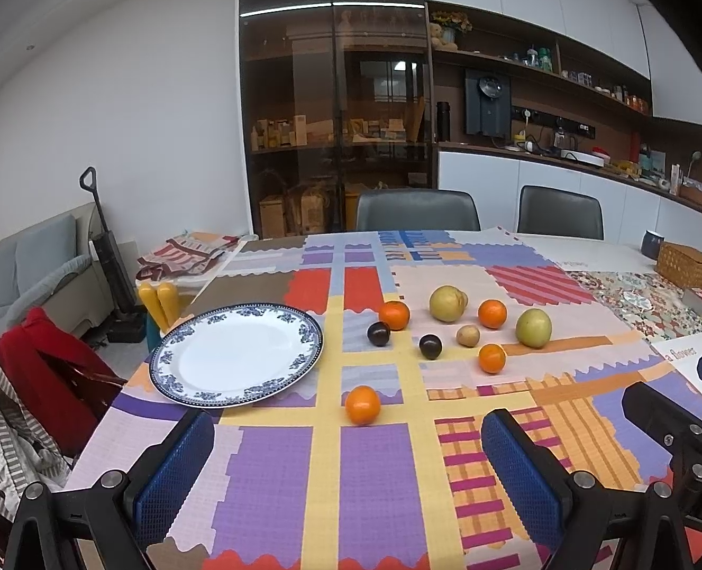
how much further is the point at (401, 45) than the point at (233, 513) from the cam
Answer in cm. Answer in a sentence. Behind the point at (233, 513), at a greater camera distance, sits the point at (401, 45), by 99.8 cm.
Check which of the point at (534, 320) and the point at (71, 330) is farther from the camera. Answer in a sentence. Of the point at (534, 320) and the point at (71, 330), the one farther from the camera is the point at (71, 330).
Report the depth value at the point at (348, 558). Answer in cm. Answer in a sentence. The range from the camera to the point at (348, 558) is 15.9 cm.
